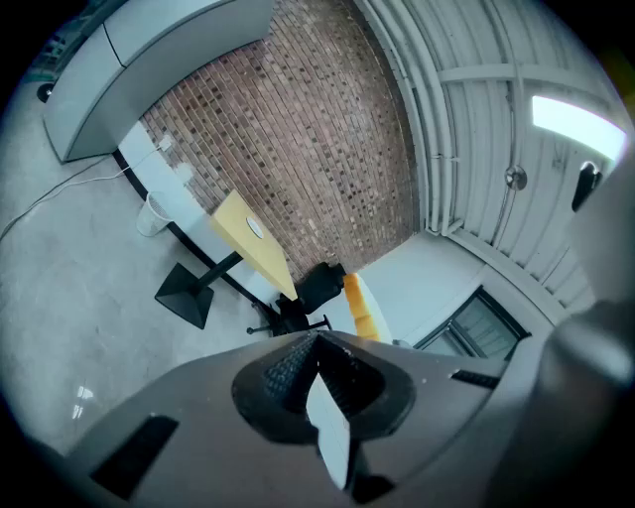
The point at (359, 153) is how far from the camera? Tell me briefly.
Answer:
The point at (359, 153) is at a depth of 1.28 m.
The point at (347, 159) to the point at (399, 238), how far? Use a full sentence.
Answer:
A string stretched from the point at (347, 159) to the point at (399, 238) would measure 1.42 m.
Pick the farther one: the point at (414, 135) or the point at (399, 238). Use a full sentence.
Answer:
Given the point at (414, 135) and the point at (399, 238), the farther one from the lens is the point at (399, 238).
